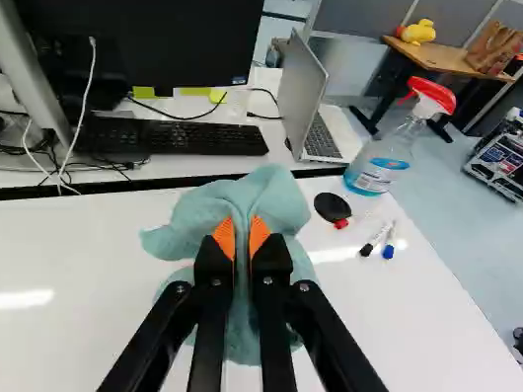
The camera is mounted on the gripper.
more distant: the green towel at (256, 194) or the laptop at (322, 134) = the laptop
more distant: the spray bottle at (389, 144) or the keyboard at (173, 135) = the keyboard
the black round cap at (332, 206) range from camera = 54.0 centimetres
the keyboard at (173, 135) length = 42.6 centimetres
